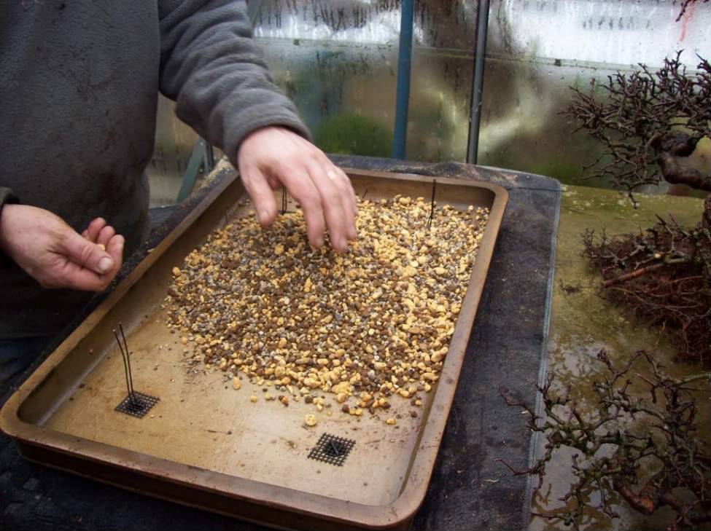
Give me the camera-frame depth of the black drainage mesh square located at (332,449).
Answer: 105.1 cm.
